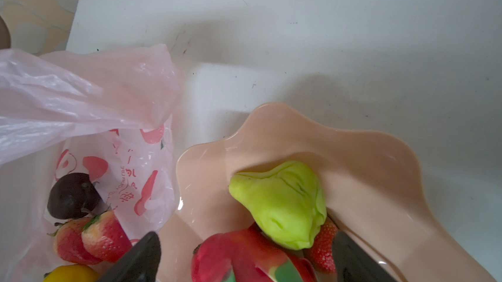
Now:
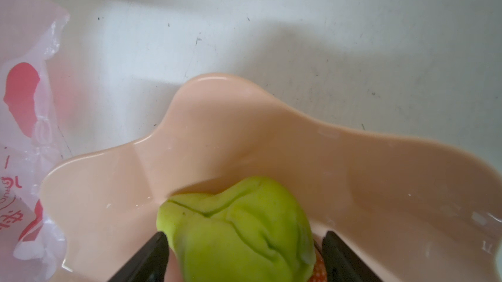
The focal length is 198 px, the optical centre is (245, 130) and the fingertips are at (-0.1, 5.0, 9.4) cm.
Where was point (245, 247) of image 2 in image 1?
[289, 187]
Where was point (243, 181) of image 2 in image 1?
[284, 163]
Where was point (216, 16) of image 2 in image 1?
[266, 71]
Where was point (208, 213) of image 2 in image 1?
[264, 177]
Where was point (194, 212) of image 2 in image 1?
[255, 178]
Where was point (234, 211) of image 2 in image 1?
[281, 174]
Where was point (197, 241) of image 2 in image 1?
[260, 186]
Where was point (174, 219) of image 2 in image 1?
[243, 181]
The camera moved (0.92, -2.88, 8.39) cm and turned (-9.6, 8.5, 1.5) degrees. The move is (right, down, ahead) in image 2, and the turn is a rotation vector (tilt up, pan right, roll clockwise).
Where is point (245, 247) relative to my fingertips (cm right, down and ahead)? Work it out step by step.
Match in image 1: (289, 187)
Lens distortion: small
Corrected for the turn = (289, 187) rotated by (9.6, -8.5, -1.5) degrees = (259, 151)
Disparity in y = 151 - 247 = -96 px
Pixels from centre = 151 - 130 = 21 px
Depth = (focal length × move down - pixels from centre × move ahead) / disparity = (198 × (-2.88) - 21 × 8.39) / (-96) = (-570.24 - 176.19) / (-96) = -746.43 / (-96) = 7.8 cm
Right of the camera ≈ 0.0 cm
Down from the camera ≈ 4.3 cm
From the fingertips = (right, down, depth) - fingertips = (0.0, 4.3, 7.8) - (-0.1, 5.0, 9.4) = (0.1, -0.7, -1.6) cm
Would closing now pinch that exact spot? maybe
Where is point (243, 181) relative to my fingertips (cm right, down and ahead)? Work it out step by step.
Match in image 1: (284, 163)
Lens distortion: small
Corrected for the turn = (284, 163) rotated by (9.6, -8.5, -1.5) degrees = (254, 129)
Disparity in y = 129 - 181 = -52 px
Pixels from centre = 129 - 130 = -1 px
Depth = (focal length × move down - pixels from centre × move ahead) / disparity = (198 × (-2.88) - (-1) × 8.39) / (-52) = (-570.24 - (-8.39)) / (-52) = -561.85 / (-52) = 10.8 cm
Right of the camera ≈ -0.1 cm
Down from the camera ≈ 2.6 cm
From the fingertips = (right, down, depth) - fingertips = (-0.1, 2.6, 10.8) - (-0.1, 5.0, 9.4) = (0.0, -2.4, 1.4) cm
Would closing now pinch that exact spot? no
